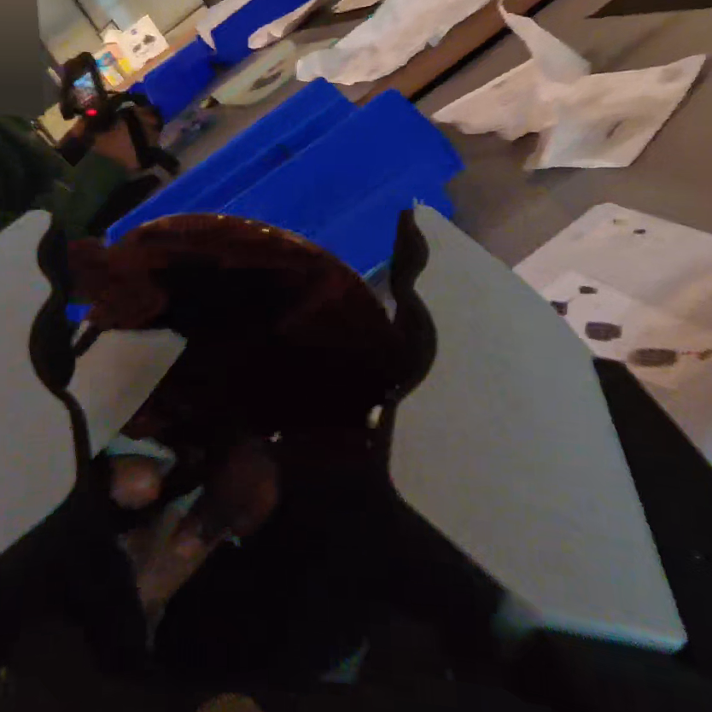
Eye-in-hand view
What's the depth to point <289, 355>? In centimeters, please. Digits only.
15.9
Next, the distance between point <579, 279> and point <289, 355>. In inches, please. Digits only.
10.1
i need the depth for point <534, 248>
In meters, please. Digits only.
0.416
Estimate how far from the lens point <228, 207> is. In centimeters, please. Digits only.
42.2
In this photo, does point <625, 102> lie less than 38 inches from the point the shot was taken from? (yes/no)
Yes
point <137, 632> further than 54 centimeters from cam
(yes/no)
No
